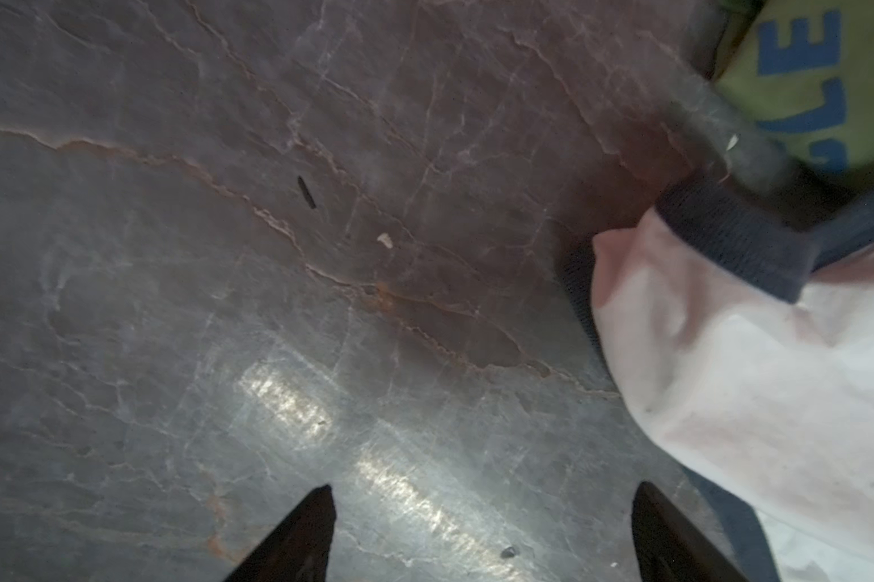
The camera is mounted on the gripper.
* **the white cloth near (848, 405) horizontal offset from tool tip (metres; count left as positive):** -0.13
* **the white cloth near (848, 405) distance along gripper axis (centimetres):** 4
